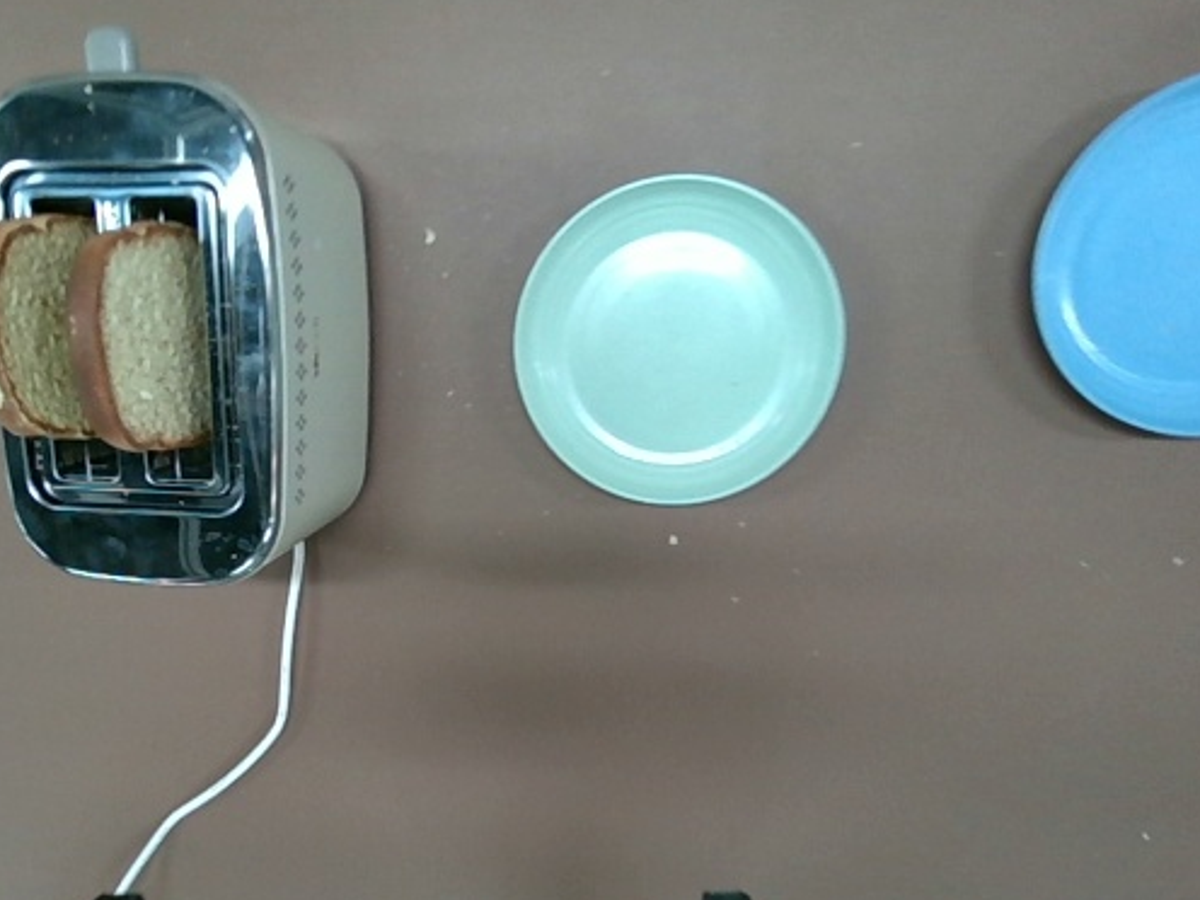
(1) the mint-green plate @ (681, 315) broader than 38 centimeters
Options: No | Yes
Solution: No
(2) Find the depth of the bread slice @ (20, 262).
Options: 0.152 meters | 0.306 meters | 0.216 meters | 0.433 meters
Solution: 0.433 meters
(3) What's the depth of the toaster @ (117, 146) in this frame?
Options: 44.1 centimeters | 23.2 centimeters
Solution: 44.1 centimeters
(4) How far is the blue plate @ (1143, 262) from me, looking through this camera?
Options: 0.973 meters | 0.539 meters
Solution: 0.539 meters
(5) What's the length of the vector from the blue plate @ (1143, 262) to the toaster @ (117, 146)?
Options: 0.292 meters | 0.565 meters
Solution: 0.565 meters
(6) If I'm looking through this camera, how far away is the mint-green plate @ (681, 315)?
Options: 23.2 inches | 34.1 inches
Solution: 23.2 inches
